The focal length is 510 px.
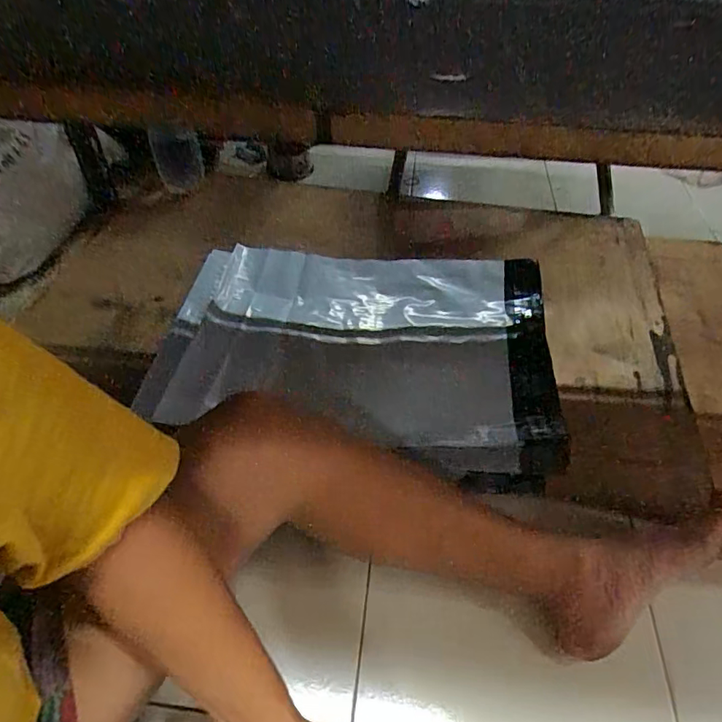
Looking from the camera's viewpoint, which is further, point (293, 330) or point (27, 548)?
point (293, 330)

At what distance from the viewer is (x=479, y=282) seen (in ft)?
2.389

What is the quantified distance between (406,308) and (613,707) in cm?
49.4

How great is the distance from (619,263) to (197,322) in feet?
2.342

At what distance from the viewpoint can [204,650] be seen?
34.6 cm

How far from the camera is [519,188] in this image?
45.97 inches

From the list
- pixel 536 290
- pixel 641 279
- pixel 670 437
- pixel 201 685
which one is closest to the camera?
pixel 201 685

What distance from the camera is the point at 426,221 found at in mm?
958

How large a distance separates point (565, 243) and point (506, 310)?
30.8 centimetres

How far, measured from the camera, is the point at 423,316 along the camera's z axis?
2.357ft

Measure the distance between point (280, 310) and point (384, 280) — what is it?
158 millimetres

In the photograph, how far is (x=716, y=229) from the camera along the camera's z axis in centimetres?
108.1

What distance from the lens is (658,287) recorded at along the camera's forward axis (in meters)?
0.860

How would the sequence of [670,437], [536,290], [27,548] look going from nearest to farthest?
[27,548]
[670,437]
[536,290]

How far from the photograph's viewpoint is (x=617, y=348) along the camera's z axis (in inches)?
28.88

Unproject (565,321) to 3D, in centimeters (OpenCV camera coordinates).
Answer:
(31.0, -5.9, 77.7)

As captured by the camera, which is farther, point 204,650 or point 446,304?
point 446,304

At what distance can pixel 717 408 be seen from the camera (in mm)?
680

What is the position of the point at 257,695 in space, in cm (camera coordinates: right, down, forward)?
(-7.3, 23.3, 35.8)

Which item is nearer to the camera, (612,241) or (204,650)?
(204,650)

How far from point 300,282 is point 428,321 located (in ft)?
0.673

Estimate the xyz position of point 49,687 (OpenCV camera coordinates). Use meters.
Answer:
(-0.217, 0.227, 0.357)

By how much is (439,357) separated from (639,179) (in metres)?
0.641
